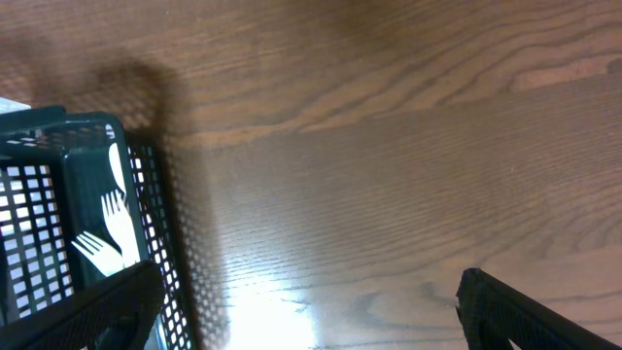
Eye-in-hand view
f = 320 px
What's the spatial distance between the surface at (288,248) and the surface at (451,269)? 17.3 centimeters
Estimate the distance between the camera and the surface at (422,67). 32.2 centimeters
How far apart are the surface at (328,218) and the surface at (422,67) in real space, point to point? 18.3 centimeters
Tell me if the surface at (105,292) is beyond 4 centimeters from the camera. yes
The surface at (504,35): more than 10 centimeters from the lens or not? yes
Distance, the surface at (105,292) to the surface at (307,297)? 28.1 centimeters
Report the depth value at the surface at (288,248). 33.0 centimeters
